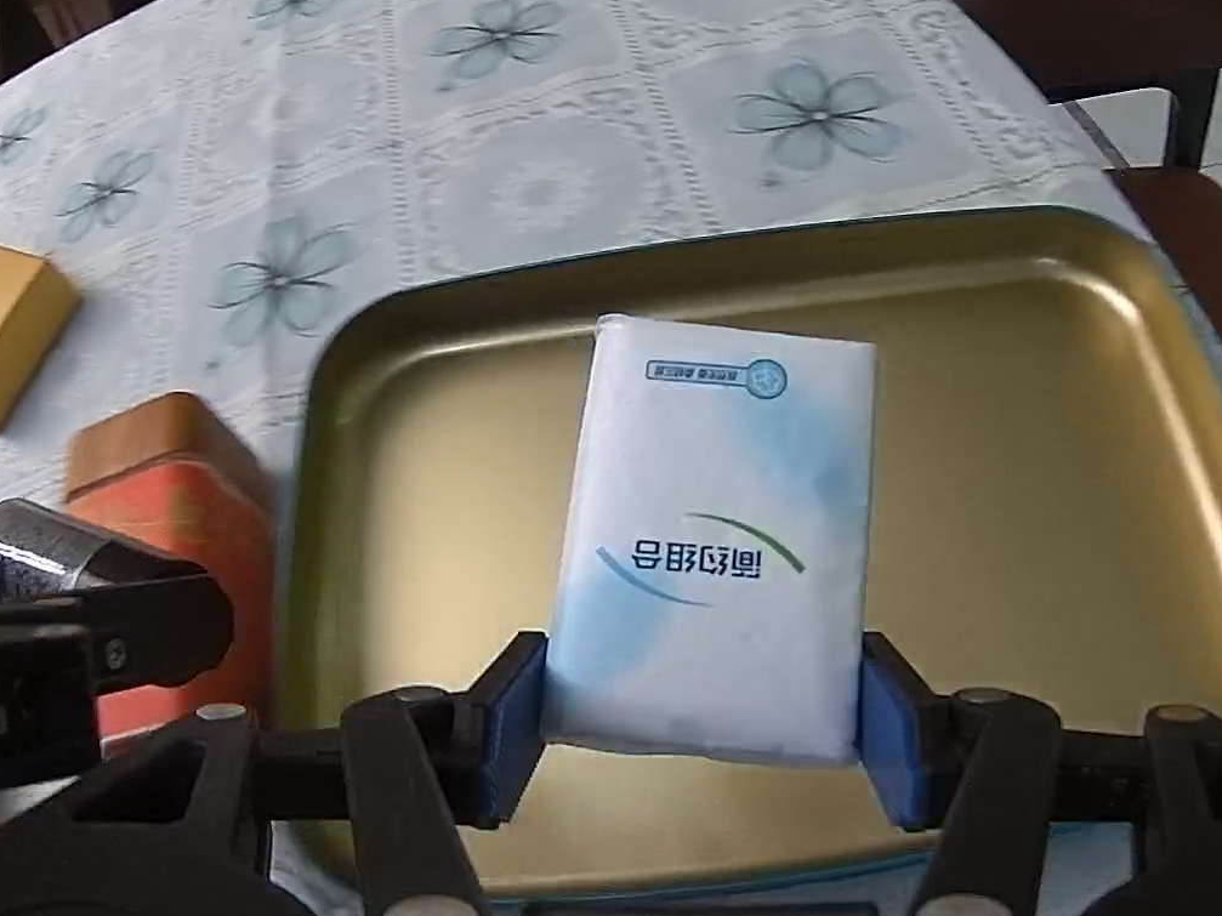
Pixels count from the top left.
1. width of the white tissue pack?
~4.5 cm
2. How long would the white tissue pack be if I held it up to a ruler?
~6.6 cm
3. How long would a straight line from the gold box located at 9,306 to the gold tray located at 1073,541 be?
~48.2 cm
